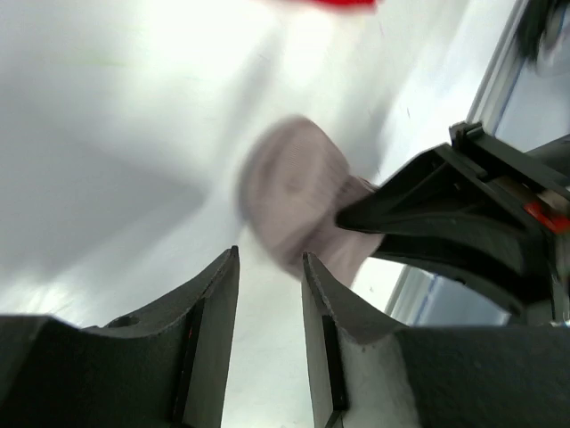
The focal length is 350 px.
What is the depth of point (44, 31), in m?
0.12
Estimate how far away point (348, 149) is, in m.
0.26
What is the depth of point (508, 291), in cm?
17.3
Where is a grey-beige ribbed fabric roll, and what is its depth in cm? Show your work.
Pixel: (297, 182)
Edges: (255, 147), (360, 264)
Size in pixels = √((360 − 255)² + (264 − 147)²) = 157 px
Real size ≈ 9.6 cm
Depth = focal length × real size ÷ size in pixels = 350 × 9.6 ÷ 157 = 21.4 cm
